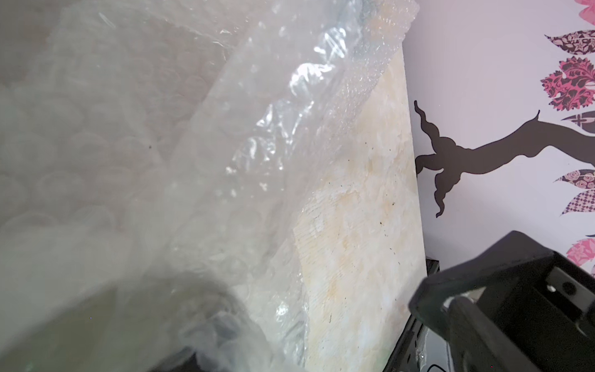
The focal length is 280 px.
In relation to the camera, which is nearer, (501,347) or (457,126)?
(501,347)

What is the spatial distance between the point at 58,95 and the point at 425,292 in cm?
17.5

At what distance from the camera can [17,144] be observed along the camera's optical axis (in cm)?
13.0

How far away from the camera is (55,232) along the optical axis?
0.139m

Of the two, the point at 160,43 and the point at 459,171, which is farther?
the point at 459,171

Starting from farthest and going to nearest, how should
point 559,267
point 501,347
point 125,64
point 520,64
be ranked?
point 520,64
point 125,64
point 559,267
point 501,347

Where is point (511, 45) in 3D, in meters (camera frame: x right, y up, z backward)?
(0.410, 0.252, -0.459)

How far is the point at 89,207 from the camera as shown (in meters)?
0.147

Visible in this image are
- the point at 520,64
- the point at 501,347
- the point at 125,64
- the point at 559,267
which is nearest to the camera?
the point at 501,347

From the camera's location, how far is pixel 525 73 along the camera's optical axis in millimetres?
451

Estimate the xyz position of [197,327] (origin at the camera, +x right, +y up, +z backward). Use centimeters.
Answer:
(-2.7, -3.7, -8.7)

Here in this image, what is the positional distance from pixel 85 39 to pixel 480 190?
0.626 m

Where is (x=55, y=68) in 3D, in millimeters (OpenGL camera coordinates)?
(-105, 50, -137)

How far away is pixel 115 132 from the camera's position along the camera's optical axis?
6.06 inches

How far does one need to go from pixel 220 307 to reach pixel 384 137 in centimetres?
34.4

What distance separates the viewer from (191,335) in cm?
8.4

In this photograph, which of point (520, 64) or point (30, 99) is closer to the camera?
point (30, 99)

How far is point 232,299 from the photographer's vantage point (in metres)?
0.206

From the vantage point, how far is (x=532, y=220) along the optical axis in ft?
1.599

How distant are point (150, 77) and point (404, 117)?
0.472m

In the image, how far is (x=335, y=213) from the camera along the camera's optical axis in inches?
12.41

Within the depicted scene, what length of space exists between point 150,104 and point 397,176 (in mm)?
405

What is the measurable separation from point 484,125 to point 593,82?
0.178 metres
